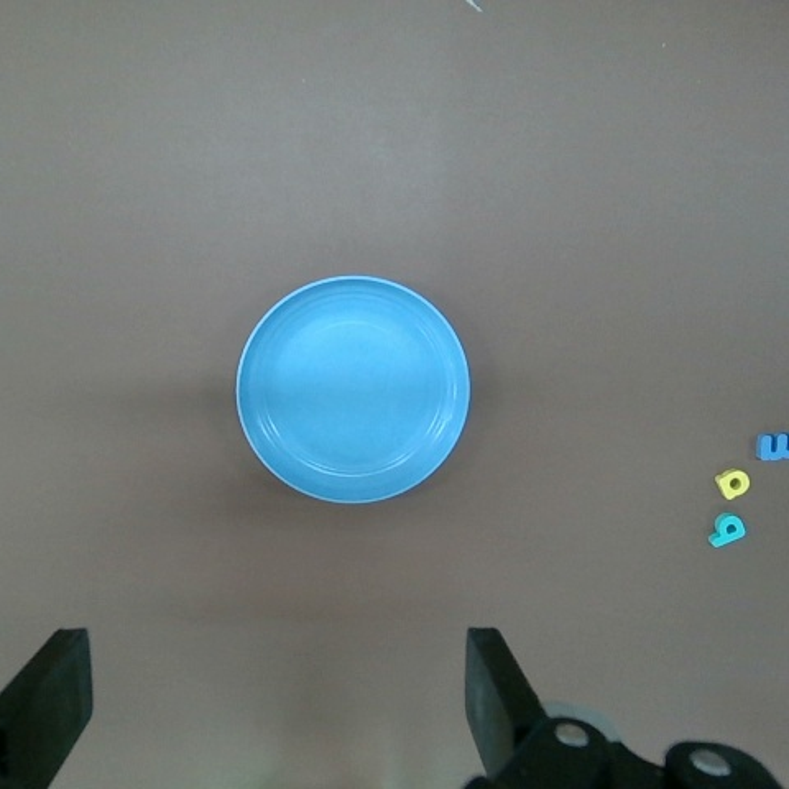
Would the gripper have to move left or right to meet the blue plate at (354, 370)?
A: left
B: right
Answer: B
Along the approach vector, what's the offset from the TCP to the blue plate?
A: 40 centimetres
B: 9 centimetres
C: 84 centimetres
D: 19 centimetres
Answer: A
How far up or down in the gripper frame must the TCP shift to be aligned with the blue plate?
A: down 5 centimetres
B: up 5 centimetres
Answer: B
